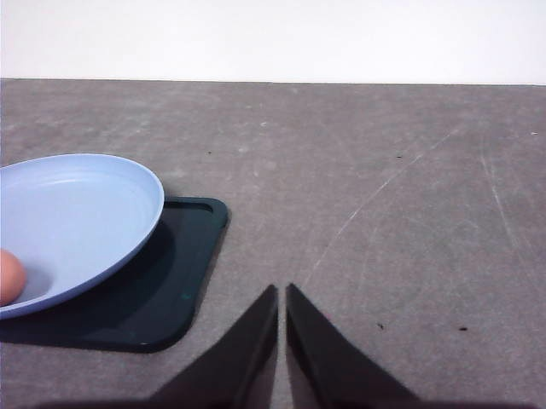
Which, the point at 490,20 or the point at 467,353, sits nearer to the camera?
the point at 467,353

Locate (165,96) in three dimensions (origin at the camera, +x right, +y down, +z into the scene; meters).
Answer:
(-0.189, -0.177, 0.639)

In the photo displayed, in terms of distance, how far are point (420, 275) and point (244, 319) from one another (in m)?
0.228

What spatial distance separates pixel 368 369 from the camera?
2.95 inches

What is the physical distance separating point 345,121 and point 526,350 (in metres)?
0.377

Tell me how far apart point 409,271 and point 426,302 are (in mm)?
32

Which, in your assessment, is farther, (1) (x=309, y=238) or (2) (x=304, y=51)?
(2) (x=304, y=51)

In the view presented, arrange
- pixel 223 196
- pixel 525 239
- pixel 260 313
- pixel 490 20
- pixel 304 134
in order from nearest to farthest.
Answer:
pixel 260 313
pixel 525 239
pixel 223 196
pixel 304 134
pixel 490 20

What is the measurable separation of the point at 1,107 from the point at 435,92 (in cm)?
69.7

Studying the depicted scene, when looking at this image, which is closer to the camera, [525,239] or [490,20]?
[525,239]

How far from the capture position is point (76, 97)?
63.3 cm

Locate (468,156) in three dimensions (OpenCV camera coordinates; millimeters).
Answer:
(222, -56, 457)

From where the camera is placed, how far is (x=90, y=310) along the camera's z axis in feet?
0.854

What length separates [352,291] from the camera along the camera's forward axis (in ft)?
0.916

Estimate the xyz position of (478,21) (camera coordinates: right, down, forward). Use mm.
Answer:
(322, -297, 631)

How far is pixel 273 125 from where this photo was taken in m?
0.536

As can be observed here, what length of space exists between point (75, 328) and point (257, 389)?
0.722ft

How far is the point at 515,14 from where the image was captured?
0.620 metres

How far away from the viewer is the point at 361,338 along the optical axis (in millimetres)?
246

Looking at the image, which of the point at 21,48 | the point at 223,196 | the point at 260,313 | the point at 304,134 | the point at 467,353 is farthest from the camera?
the point at 21,48

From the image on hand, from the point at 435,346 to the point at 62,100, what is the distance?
63.7cm

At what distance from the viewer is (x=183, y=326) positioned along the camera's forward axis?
24.7 cm

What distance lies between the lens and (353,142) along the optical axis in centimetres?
49.0
